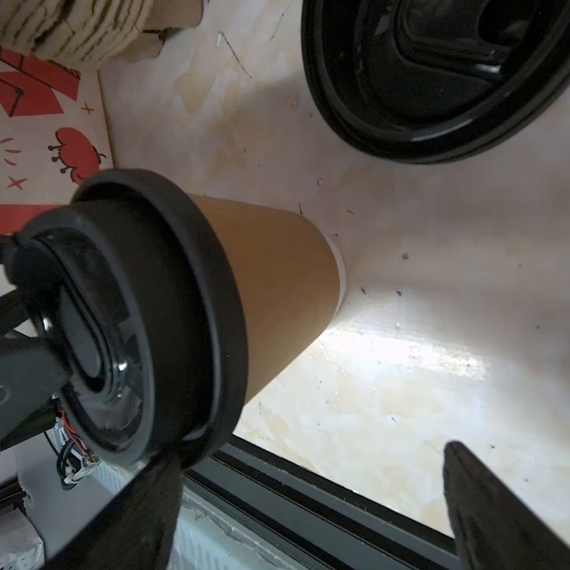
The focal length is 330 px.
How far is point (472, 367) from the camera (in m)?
0.136
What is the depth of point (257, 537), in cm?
23.2
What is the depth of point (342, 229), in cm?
16.0
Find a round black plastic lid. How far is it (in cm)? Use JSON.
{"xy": [432, 77], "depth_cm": 11.3}
